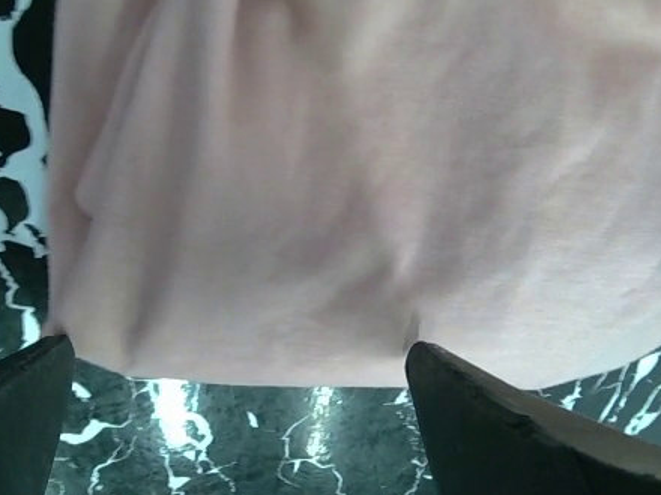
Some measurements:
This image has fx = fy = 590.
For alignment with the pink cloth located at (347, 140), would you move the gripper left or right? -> Right
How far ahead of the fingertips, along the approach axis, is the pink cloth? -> 2.5 cm
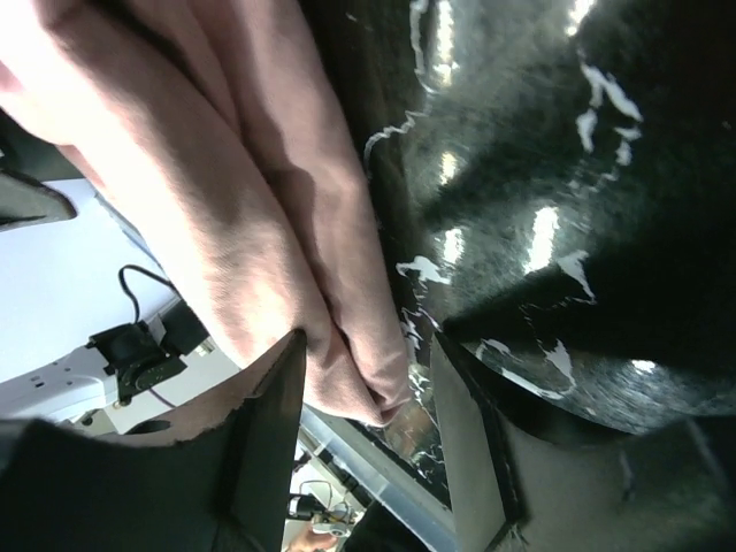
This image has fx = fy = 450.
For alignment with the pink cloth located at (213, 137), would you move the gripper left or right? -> Left
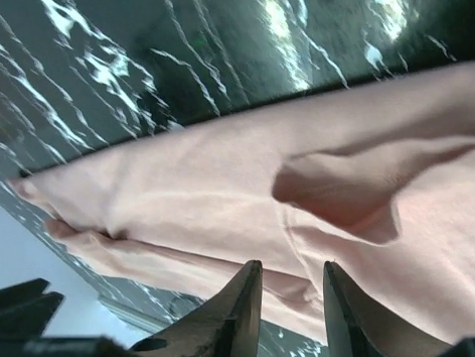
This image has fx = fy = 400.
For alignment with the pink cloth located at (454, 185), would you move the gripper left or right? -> Right
